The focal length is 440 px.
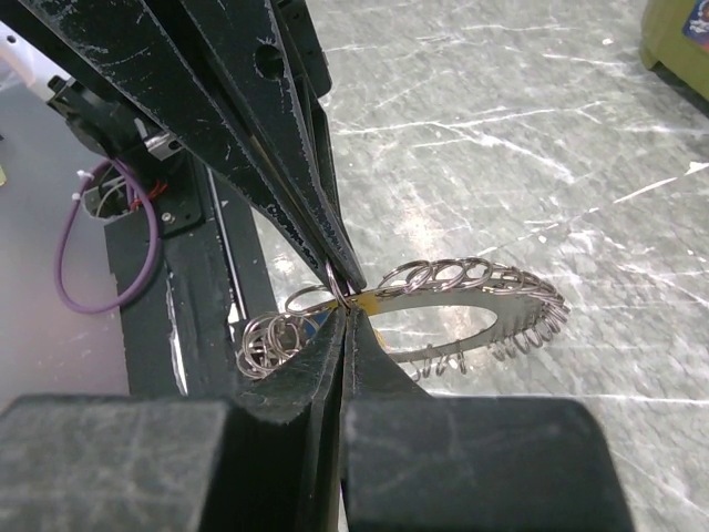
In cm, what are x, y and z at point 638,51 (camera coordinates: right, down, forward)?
(29.8, -22.9, 46.5)

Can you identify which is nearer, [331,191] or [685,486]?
[331,191]

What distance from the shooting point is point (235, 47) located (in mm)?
111

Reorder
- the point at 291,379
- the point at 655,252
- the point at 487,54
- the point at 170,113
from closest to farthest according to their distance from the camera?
1. the point at 291,379
2. the point at 170,113
3. the point at 655,252
4. the point at 487,54

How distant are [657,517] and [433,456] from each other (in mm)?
379

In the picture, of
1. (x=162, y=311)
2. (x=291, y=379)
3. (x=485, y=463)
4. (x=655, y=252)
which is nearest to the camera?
(x=485, y=463)

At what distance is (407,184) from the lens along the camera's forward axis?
448mm

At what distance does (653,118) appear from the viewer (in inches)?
16.93

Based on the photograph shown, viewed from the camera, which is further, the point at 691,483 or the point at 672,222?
the point at 672,222

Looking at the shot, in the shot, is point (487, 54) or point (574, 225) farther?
point (487, 54)

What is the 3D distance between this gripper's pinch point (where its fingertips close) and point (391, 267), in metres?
0.268

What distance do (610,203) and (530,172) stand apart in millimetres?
79

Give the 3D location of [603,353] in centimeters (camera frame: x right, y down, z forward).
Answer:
(19.7, 7.3, 35.3)

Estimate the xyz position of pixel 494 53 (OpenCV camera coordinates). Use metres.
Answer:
(0.152, -0.242, 0.497)

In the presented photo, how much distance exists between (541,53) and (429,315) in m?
0.330

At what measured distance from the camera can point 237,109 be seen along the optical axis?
0.396 feet

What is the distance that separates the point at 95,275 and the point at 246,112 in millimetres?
431

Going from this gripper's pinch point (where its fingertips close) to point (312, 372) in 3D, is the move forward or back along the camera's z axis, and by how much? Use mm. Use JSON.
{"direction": "back", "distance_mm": 60}

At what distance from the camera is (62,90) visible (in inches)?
14.08

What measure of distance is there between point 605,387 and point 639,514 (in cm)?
8.9

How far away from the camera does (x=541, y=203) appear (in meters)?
0.415

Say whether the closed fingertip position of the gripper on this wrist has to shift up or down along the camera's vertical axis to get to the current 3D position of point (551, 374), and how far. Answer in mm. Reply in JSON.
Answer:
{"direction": "down", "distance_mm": 71}

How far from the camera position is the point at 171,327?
0.425m

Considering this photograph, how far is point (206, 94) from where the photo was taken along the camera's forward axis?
0.116 m

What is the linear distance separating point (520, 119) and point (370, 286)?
239mm

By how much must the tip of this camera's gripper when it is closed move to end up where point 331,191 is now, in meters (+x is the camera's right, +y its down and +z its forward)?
(-0.007, -0.047, 0.021)

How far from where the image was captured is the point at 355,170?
466mm
